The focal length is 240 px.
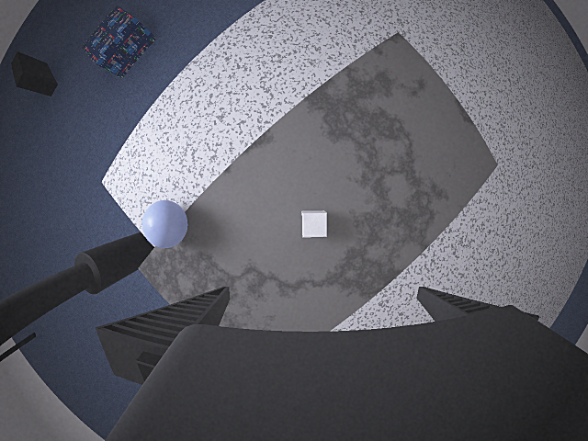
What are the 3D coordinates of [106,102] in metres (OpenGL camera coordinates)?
(-1.142, 0.718, -0.997)

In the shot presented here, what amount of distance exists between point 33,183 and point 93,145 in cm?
89.9

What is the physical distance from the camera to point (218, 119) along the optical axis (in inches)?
12.61

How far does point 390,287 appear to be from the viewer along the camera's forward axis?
0.356 m

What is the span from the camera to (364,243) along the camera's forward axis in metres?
0.345

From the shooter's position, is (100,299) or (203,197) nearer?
(203,197)

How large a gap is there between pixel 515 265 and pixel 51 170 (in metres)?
2.398

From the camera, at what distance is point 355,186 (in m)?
0.332

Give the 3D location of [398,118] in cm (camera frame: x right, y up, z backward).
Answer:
(16.0, 15.7, -31.6)

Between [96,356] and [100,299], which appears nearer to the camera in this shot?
[100,299]

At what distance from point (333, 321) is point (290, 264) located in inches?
4.84

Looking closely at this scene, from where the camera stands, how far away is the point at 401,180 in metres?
0.330

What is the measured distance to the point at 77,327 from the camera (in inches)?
48.56

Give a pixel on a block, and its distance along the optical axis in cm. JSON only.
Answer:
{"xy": [314, 223], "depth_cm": 30.8}

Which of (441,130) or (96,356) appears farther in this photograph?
(96,356)

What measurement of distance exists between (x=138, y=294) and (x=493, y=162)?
1.647 metres

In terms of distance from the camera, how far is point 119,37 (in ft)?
2.368

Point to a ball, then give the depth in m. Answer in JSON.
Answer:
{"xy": [164, 223], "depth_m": 0.278}

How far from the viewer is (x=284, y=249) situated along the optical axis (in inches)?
13.65
